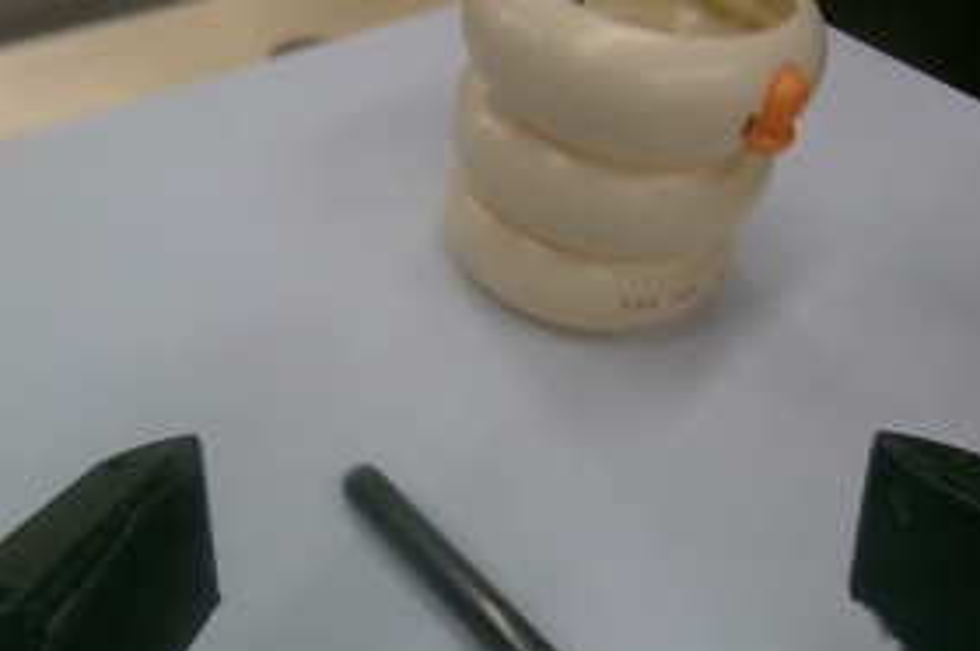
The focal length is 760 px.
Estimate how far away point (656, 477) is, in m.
0.22
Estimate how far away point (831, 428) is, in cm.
24.1
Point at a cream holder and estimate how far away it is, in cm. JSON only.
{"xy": [631, 103], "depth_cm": 18.5}
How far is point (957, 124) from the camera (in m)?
0.37
